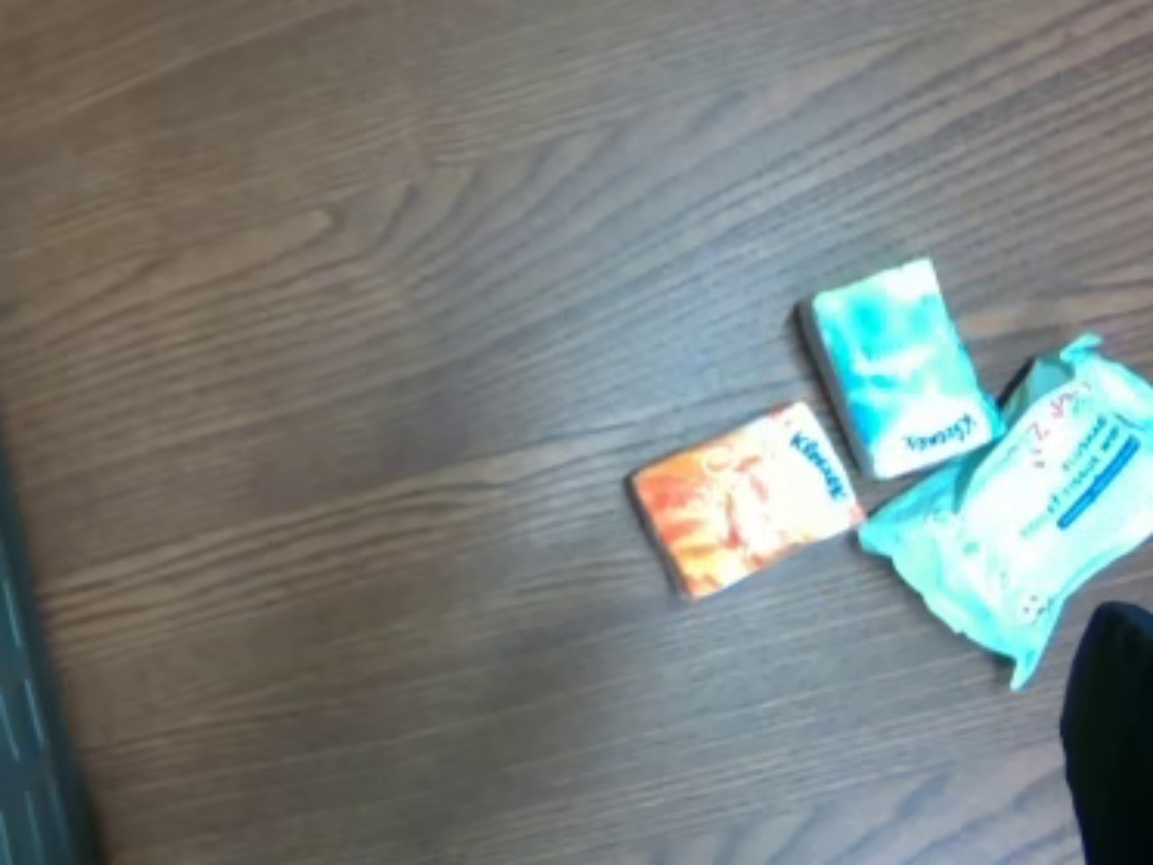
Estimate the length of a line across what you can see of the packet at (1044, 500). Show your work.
Actual size ~ 11.9 cm
Edge pixels: (936, 614), (1152, 388)
Size in the image = sqrt((1152 - 936)**2 + (614 - 388)**2) = 313 px
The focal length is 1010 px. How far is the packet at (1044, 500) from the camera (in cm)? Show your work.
Distance = focal length * actual size / size in the image = 1010 * 11.9 / 313 = 38.4 cm
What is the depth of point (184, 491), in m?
0.43
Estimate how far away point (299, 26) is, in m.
0.46
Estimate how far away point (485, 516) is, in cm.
41.4
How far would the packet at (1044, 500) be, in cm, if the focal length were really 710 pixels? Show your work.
Distance = focal length * actual size / size in the image = 710 * 11.9 / 313 = 27.0 cm
